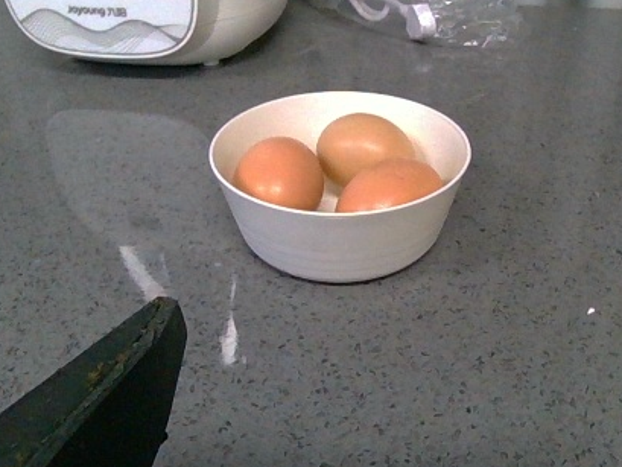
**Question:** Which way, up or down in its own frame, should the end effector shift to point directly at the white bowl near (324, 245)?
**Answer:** Down

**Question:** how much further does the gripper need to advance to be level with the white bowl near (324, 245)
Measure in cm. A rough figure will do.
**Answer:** 12 cm

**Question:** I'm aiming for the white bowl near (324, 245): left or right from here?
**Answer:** Left

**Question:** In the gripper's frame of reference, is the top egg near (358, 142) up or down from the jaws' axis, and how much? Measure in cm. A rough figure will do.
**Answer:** 6 cm down

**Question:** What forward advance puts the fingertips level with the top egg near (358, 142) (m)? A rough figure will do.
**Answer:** 0.19 m

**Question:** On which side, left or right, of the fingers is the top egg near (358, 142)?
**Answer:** Left

